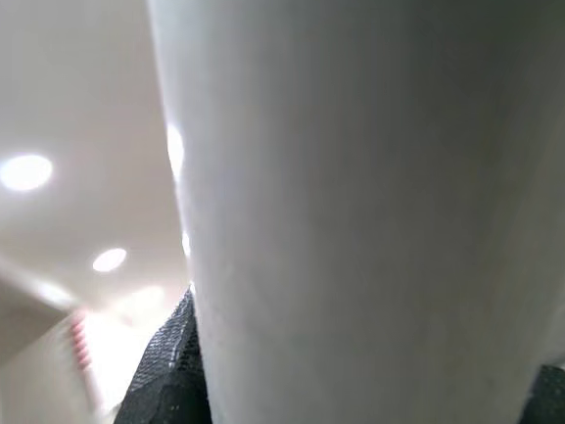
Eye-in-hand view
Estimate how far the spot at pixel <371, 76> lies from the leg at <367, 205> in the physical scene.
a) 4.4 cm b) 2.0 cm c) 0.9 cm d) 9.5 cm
b) 2.0 cm
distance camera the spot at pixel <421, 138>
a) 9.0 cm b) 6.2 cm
b) 6.2 cm
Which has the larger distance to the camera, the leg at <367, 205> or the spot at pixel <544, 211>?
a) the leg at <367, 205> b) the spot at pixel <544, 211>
b) the spot at pixel <544, 211>
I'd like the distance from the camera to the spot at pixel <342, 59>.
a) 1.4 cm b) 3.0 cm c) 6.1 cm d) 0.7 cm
c) 6.1 cm
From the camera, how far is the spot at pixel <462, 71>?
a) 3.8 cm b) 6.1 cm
b) 6.1 cm
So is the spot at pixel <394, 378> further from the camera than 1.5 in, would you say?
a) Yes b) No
a) Yes
